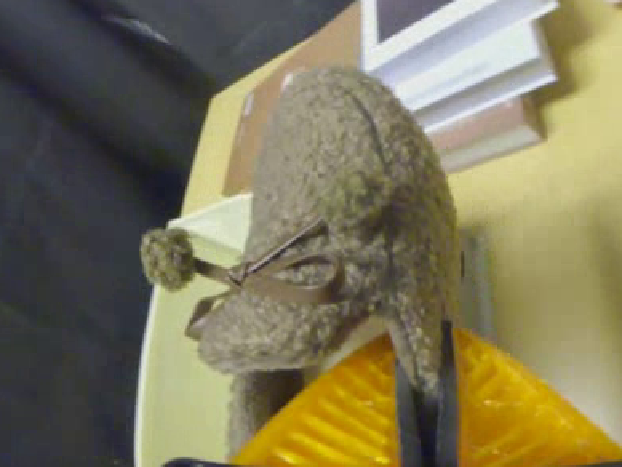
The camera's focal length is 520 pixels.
Prompt: Which is at less depth: pixel (450,3) or pixel (167,64)?
(A) pixel (167,64)
(B) pixel (450,3)
Response: B

Prompt: Checking: how far is the storage box at (176,399) from my camera right now?
(A) 36.7 cm
(B) 67.9 cm
Response: A

Prompt: Where along the depth axis is pixel (71,431), counting from the camera?
(A) 74.0 cm
(B) 21.2 cm
(C) 39.6 cm
Response: A

Prompt: Looking at this photo, is pixel (167,443) or pixel (523,445) farther from where the picture was taken?
(A) pixel (167,443)
(B) pixel (523,445)
Response: A

Prompt: closer to camera: pixel (408,7) or pixel (87,184)?
(A) pixel (408,7)
(B) pixel (87,184)
Response: A

Prompt: I'd like to know the distance between pixel (450,3) and the storage box at (176,399).
(A) 40.9 cm
(B) 20.7 cm
(C) 80.9 cm
Response: A

